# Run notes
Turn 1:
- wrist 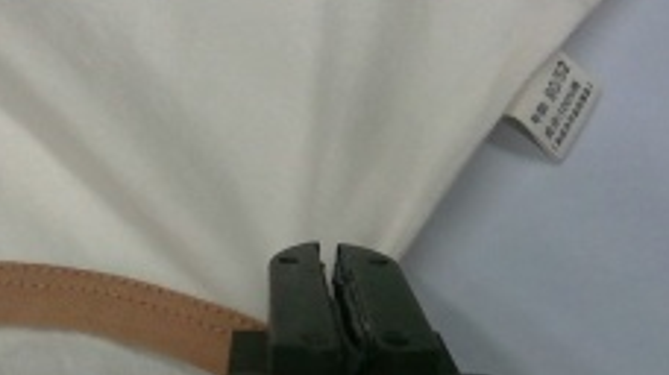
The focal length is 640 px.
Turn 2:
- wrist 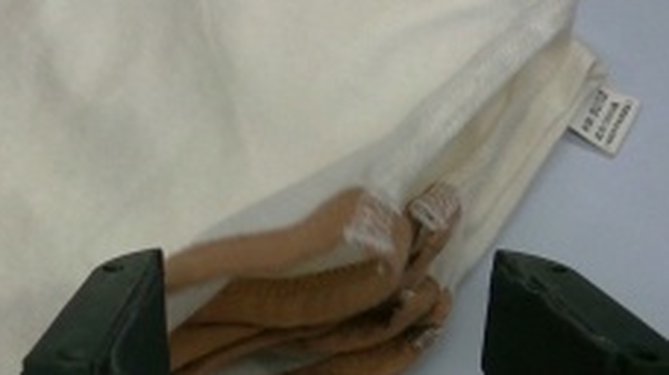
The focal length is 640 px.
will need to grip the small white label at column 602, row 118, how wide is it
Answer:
1.2 cm.
